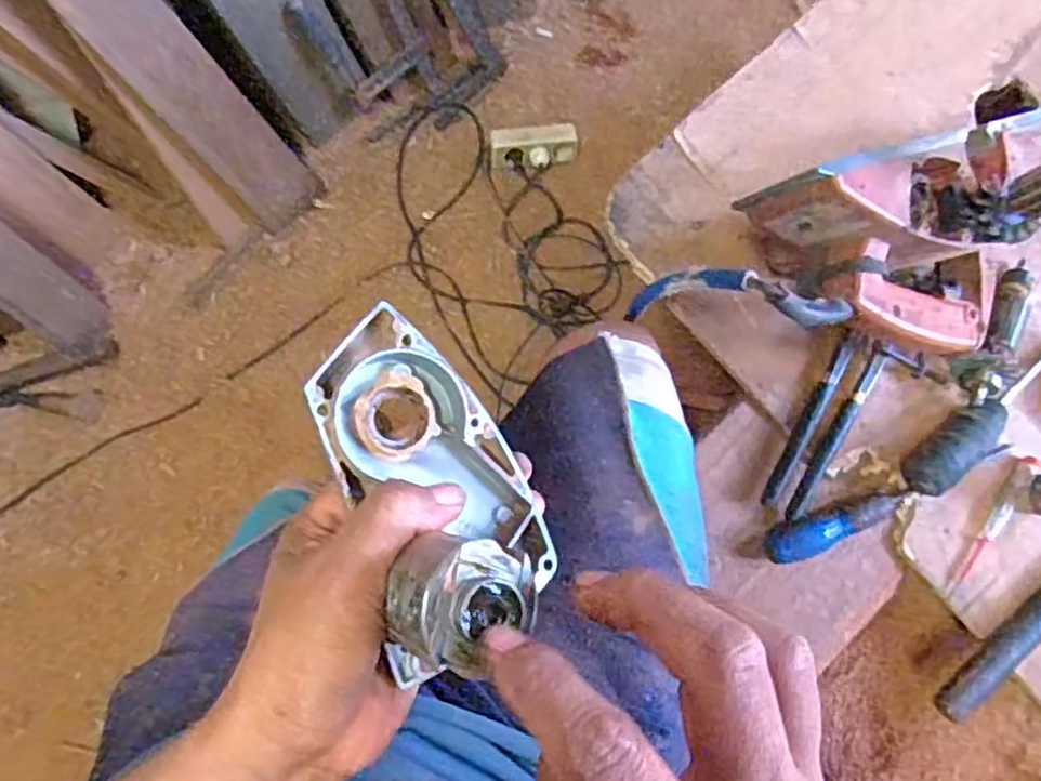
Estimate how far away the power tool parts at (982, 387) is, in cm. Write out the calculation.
Edge pixels: (1030, 273), (912, 493)
True span ≈ 20.2 cm
Apparent span = √((1030 - 912)² + (493 - 273)²) = 250 px
Focal length ≈ 750 px
Distance from the camera = focal length × true span / apparent span = 750 × 20.2 / 250 = 60.6 cm
